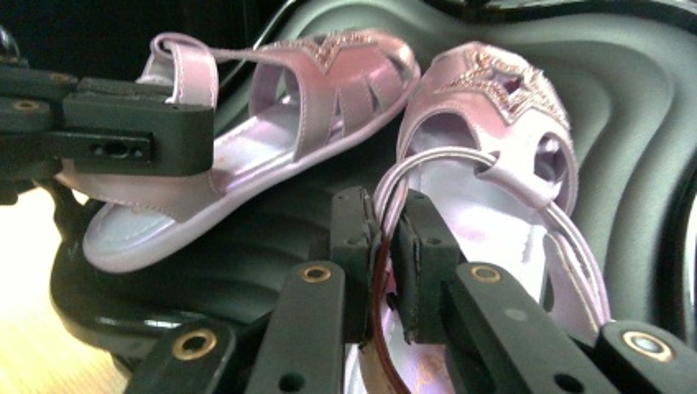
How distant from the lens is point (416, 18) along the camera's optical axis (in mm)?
237

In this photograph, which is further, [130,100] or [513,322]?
[130,100]

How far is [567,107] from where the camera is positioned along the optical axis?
17.8 cm

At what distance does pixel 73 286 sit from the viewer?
16.4 cm

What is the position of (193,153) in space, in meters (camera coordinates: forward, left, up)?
(0.117, 0.050, 0.015)

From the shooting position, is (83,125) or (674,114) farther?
(674,114)

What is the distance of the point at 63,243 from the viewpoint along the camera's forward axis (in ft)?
0.60

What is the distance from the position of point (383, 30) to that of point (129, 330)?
22.5cm

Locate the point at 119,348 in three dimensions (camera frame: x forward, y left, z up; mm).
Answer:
(152, 98, -65)

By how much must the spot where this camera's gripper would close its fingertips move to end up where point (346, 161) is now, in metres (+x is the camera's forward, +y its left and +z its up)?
(0.079, 0.009, 0.027)

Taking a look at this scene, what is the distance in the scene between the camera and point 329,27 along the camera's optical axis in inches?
9.96

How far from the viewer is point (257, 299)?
0.503 ft

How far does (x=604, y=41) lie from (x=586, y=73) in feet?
0.09

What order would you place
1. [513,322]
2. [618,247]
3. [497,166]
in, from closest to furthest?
[513,322] → [497,166] → [618,247]

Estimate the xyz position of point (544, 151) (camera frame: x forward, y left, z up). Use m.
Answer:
(0.116, -0.065, 0.015)

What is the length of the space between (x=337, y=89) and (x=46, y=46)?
101.3 centimetres

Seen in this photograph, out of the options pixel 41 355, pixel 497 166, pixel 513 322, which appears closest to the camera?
pixel 513 322

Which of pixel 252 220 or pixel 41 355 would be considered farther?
pixel 41 355

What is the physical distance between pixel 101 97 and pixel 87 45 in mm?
1043

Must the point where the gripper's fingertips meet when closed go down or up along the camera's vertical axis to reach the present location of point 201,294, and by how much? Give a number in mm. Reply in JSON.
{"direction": "down", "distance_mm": 35}

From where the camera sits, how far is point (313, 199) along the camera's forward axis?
18.0cm

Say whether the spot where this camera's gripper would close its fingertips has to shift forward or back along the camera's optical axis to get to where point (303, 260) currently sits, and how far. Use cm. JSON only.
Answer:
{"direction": "forward", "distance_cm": 5.1}

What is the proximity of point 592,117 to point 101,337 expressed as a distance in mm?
247

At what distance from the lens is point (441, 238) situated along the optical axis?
7.9 cm

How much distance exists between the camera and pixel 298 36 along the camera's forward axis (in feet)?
0.83

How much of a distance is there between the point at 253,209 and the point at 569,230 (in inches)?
5.40

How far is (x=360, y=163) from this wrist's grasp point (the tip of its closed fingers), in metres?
0.08
